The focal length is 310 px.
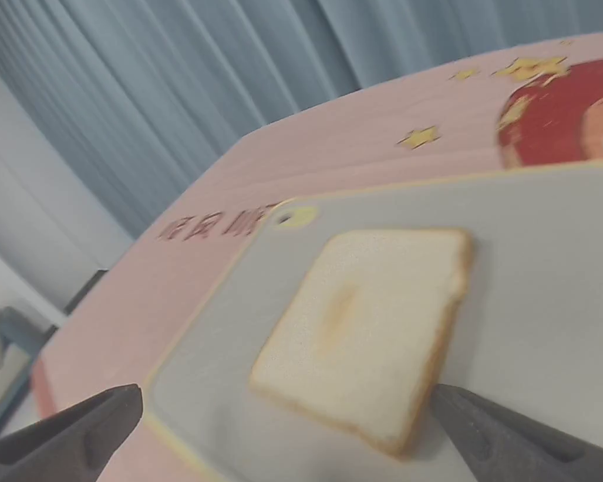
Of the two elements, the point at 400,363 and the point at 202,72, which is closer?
the point at 400,363

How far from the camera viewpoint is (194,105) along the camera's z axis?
1.285 metres

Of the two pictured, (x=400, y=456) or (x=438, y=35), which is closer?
(x=400, y=456)

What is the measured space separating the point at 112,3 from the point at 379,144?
59.15 inches

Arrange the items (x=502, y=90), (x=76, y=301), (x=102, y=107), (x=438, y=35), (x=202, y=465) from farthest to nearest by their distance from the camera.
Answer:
(x=76, y=301)
(x=102, y=107)
(x=438, y=35)
(x=502, y=90)
(x=202, y=465)

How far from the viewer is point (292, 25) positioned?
0.827m

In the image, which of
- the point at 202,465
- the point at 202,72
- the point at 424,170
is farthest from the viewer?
the point at 202,72

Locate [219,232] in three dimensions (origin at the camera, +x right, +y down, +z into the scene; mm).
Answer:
(-82, -9, 299)

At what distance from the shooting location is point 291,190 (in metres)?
0.286

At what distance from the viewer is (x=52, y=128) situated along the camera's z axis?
2127 mm

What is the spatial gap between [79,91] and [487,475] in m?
2.340

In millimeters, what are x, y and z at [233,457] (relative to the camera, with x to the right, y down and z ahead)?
(-28, 93, 111)

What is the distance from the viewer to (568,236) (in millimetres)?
107

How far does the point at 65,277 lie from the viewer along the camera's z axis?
276.9cm

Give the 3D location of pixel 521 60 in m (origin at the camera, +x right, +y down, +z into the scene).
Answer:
(0.247, -0.201, 0.266)

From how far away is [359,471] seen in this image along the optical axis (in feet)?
0.284

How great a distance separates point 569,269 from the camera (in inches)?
3.83

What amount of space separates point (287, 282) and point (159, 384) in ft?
0.339

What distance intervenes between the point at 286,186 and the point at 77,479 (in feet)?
0.900

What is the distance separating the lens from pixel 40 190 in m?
2.473

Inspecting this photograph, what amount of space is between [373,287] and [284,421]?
0.068 m

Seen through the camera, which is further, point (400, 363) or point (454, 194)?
point (454, 194)

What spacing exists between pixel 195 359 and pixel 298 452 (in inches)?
3.69
